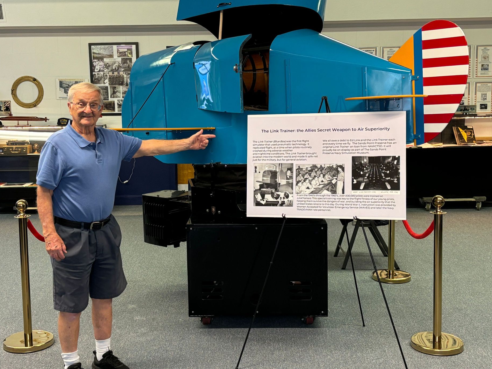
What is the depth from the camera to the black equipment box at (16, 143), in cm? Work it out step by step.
Edges: (6, 143), (30, 143)
Actual span across the view ≈ 35.2 cm
Span in pixels = 30 - 6 = 24 px
Focal length ≈ 460 px
Distance = focal length · actual span / span in pixels = 460 · 35.2 / 24 = 674.7 cm
